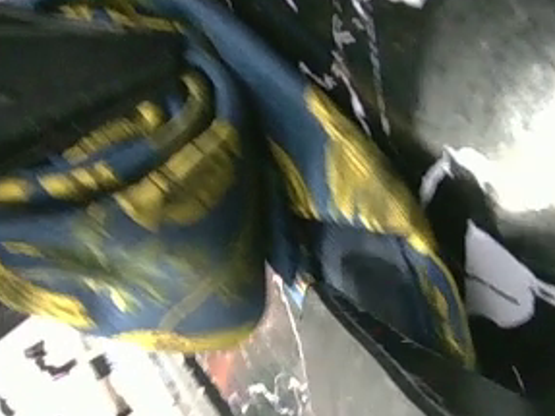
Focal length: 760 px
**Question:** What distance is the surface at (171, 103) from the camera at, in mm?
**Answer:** 145 millimeters

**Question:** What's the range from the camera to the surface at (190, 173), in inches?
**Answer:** 5.3 inches

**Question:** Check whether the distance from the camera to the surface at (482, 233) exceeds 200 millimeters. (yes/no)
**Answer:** no

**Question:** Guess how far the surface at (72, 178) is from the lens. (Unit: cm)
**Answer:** 13.5 centimeters

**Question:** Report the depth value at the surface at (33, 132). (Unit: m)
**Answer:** 0.138 meters

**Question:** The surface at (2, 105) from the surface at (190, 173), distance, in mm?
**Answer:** 39 millimeters

